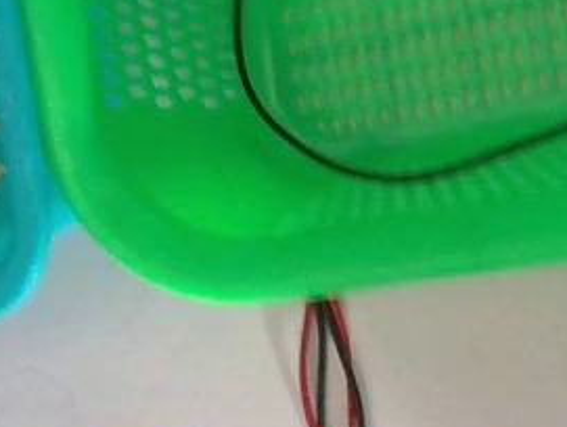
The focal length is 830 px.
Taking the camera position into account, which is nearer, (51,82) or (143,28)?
(51,82)

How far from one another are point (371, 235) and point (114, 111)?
0.323 feet

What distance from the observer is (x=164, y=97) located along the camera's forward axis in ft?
0.948

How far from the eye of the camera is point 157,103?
0.286m

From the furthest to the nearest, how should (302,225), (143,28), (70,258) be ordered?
(70,258) → (143,28) → (302,225)

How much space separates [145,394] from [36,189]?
146mm

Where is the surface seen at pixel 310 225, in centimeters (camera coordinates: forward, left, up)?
(24.3, -0.8, -0.3)

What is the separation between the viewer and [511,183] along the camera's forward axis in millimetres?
233

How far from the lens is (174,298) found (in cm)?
35.9

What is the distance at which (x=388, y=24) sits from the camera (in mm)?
309

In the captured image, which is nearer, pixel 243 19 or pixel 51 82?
pixel 51 82

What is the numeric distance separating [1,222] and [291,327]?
0.149m

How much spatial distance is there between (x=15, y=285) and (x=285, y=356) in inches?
4.78

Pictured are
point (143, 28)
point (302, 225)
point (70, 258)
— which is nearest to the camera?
point (302, 225)

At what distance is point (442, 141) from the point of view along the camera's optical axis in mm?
299

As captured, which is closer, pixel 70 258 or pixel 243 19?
pixel 243 19

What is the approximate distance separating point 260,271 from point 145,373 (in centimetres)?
15.4

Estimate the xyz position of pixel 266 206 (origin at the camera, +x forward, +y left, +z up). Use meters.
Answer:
(0.275, 0.005, 0.003)

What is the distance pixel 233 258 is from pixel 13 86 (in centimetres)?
8.6

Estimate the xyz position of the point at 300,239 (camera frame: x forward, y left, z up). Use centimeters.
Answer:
(23.5, -0.5, -0.7)

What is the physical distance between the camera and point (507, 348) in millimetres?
301

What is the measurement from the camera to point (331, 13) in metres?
0.318

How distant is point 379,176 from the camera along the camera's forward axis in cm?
28.3
